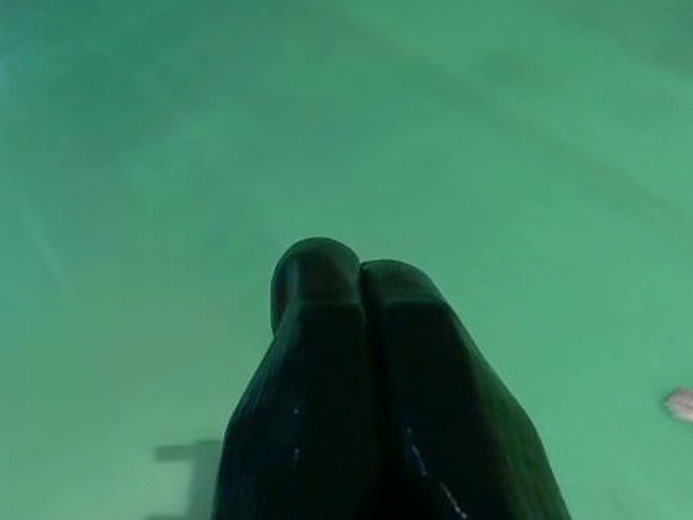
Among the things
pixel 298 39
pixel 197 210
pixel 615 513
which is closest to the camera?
pixel 615 513

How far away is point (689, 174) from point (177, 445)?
0.580 feet

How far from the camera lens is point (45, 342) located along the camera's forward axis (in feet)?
0.67

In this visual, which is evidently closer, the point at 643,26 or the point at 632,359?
the point at 632,359

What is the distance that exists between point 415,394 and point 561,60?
21.1 cm

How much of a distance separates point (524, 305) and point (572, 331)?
14 millimetres

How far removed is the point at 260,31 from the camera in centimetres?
28.1

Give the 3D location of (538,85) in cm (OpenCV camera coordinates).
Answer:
(7.2, -6.5, 23.4)

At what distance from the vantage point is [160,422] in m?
0.18

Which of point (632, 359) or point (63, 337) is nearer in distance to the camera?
point (632, 359)

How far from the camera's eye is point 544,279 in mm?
188

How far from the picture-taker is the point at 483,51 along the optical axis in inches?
9.83

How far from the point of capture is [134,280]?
211mm

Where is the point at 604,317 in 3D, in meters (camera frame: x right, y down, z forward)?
(0.071, 0.016, 0.179)

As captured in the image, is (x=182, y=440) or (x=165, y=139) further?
(x=165, y=139)

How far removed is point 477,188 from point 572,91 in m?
0.06

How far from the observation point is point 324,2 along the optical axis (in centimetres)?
28.7

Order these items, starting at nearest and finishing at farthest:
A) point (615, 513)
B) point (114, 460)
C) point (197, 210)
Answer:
point (615, 513) < point (114, 460) < point (197, 210)

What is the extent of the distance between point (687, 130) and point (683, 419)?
4.01 inches

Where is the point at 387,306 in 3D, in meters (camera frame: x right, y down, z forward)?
(0.005, 0.006, 0.077)

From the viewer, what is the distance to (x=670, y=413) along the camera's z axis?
0.16 meters

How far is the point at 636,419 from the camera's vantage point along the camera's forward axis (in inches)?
6.40

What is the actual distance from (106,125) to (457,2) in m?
0.16
